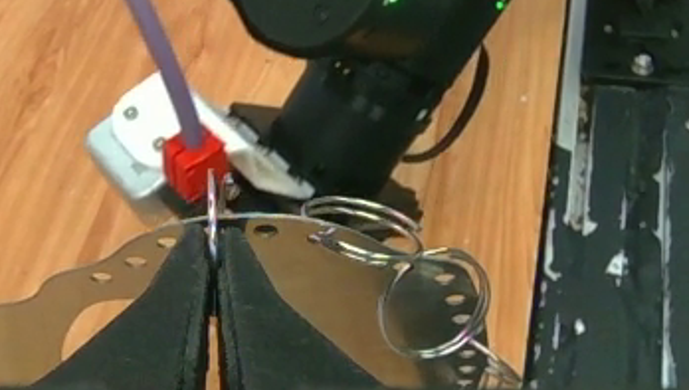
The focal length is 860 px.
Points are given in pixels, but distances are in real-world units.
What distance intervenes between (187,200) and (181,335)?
20.6 cm

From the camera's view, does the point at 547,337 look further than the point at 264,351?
Yes

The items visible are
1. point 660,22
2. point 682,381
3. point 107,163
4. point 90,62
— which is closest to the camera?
point 107,163

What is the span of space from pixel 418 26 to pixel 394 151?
7.1 centimetres

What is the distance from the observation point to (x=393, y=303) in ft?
0.499

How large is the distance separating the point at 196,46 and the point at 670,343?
14.26 inches

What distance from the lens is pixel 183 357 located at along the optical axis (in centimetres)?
8.9

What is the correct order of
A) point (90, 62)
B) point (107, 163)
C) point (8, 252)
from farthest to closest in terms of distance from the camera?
point (90, 62), point (8, 252), point (107, 163)

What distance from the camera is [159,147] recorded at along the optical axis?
30.5 cm

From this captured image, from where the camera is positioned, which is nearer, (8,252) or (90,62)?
(8,252)

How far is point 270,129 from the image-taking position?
369mm

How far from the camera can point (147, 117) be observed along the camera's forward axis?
0.310 meters

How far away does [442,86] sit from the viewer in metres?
0.357

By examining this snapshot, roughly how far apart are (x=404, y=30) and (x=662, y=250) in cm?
26.6

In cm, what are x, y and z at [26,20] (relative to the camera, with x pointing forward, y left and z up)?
(65.5, 25.7, 14.0)

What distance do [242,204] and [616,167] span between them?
28.3 cm

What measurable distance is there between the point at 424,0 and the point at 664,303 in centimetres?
26.2

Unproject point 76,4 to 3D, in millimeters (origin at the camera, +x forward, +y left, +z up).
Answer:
(659, 216, 153)

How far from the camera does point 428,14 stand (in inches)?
12.22

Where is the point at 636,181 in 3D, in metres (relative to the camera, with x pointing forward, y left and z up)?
(0.530, -0.168, 0.009)

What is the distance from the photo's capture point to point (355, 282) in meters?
0.149

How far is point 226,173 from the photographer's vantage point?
31.1cm

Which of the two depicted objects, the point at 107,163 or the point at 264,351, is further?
the point at 107,163
